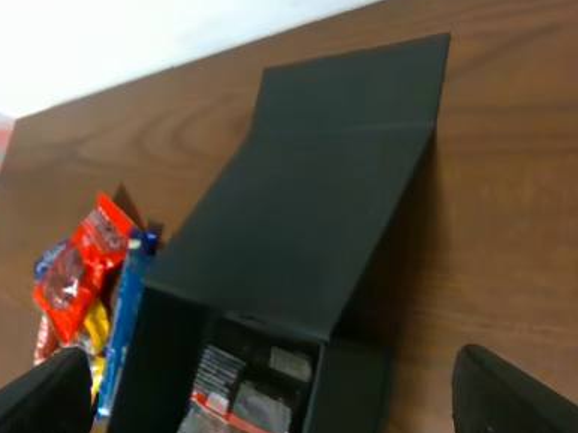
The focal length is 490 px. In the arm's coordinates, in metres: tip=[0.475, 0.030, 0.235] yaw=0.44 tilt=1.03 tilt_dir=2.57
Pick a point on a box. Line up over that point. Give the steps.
Box: at (264, 259)
Where the gripper would land: (560, 398)
Offset right in the image ≈ -0.161 m
Offset up in the image ≈ 0.095 m
Image right, in the arm's axes = (cos(yaw), sin(yaw)) = (cos(0.44), sin(0.44)) = (0.905, 0.426)
Image up, in the arm's axes = (-sin(yaw), cos(yaw)) = (-0.426, 0.905)
Move = offset right * image right + offset up * image up = -0.161 * (0.905, 0.426) + 0.095 * (-0.426, 0.905) = (-0.186, 0.017) m
Target = tip + move = (0.475, 0.030) + (-0.186, 0.017) = (0.289, 0.047) m
Distance to move = sqrt((-0.186)^2 + 0.017^2) = 0.187 m
Lined up before moving (within 0.02 m)? 0.187 >= 0.02, so no
